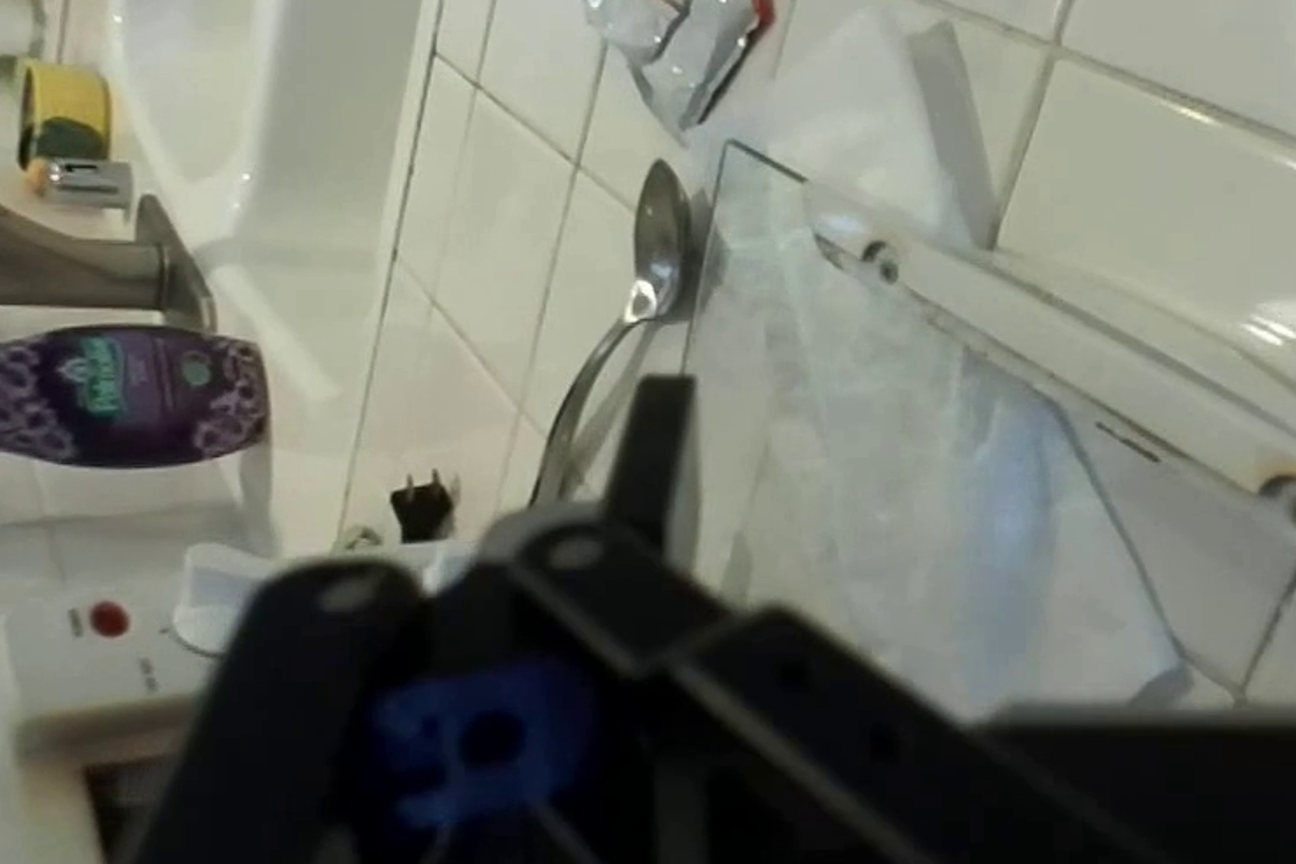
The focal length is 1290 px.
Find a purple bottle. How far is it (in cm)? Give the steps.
Position in the image: (135, 395)
Edges: (33, 337), (33, 458)
Span in pixels = 458 − 337 = 121 px
Actual span ≈ 7.4 cm
Distance from the camera = focal length × actual span ÷ span in pixels = 1290 × 7.4 ÷ 121 = 78.9 cm
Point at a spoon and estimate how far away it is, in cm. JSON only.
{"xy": [665, 211], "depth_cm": 43.8}
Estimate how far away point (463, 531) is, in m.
0.604
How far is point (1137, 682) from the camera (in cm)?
29.5
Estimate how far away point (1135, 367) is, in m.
0.264
